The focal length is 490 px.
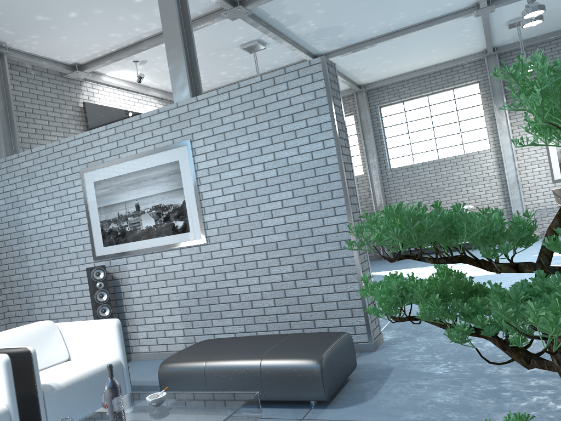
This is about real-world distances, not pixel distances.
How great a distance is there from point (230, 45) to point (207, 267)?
4169mm

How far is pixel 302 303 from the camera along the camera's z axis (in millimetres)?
4269

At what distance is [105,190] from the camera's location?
17.0 feet

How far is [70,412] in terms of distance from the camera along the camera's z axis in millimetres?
3204

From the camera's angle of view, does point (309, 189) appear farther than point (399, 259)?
Yes

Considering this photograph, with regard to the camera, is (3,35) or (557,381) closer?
(557,381)

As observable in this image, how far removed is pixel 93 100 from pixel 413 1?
5.13m

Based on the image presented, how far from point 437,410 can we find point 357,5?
5.70 metres

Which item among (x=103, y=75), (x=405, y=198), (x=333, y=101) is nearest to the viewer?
(x=333, y=101)

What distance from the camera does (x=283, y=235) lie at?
14.2 feet

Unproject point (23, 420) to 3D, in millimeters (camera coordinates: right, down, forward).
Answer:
(-1640, 1339, 3097)

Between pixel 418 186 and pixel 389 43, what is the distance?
356 cm

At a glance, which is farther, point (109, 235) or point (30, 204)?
point (30, 204)

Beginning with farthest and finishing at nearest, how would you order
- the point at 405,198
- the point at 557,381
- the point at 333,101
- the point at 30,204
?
the point at 405,198, the point at 30,204, the point at 333,101, the point at 557,381

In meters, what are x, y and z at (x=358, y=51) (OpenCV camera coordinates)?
(1.33, -2.73, 8.35)

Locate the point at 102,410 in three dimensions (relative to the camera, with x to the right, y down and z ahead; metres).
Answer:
(-0.99, 1.11, 2.70)

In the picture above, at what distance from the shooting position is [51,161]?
5524 mm

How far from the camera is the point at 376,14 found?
284 inches

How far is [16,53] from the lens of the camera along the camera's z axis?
21.0 feet

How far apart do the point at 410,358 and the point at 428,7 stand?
222 inches

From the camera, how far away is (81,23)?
599cm

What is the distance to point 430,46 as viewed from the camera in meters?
9.11

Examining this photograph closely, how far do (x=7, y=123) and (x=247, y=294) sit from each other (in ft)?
13.1
